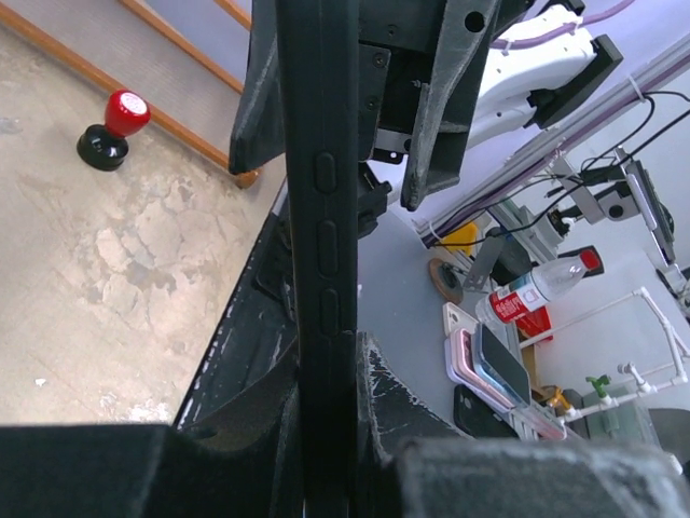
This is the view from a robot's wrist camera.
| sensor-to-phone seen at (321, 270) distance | 8.0 cm |
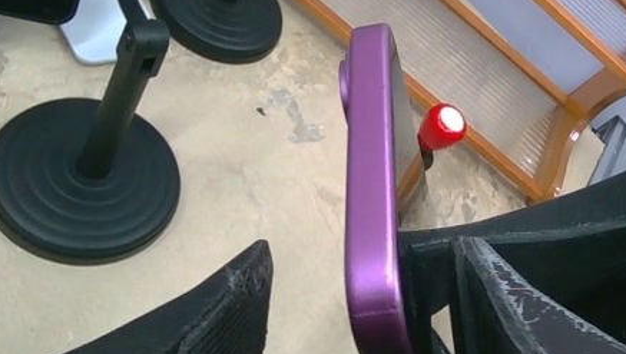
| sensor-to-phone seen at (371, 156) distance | 10.0 cm |
